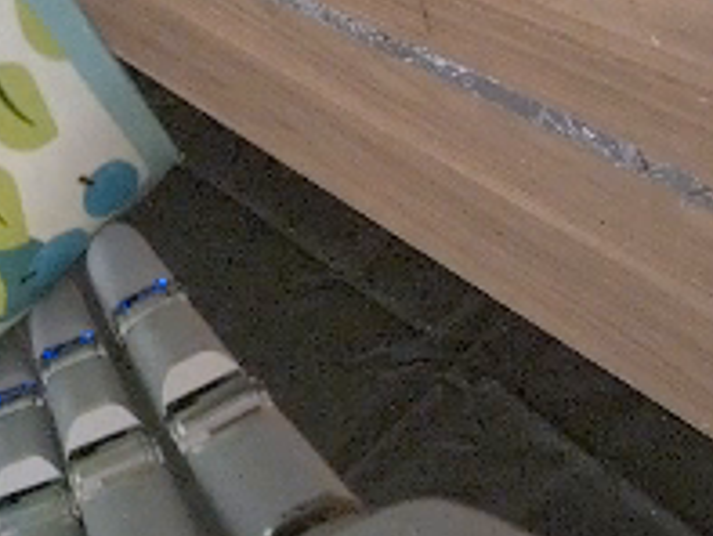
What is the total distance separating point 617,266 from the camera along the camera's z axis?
0.542m

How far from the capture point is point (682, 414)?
655mm

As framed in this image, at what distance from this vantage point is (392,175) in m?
0.655

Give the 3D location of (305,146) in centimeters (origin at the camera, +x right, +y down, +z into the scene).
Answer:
(-4.6, -9.1, 73.6)

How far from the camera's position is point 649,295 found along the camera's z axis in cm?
54.8

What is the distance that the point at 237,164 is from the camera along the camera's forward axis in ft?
2.716

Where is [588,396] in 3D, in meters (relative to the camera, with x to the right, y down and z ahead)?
(0.152, 0.089, 0.680)

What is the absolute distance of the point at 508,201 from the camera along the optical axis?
56.5 cm

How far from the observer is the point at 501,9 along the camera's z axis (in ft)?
1.381

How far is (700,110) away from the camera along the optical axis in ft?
1.296

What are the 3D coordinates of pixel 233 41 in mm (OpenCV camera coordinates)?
(-94, -155, 657)

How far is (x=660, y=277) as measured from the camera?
1.704ft
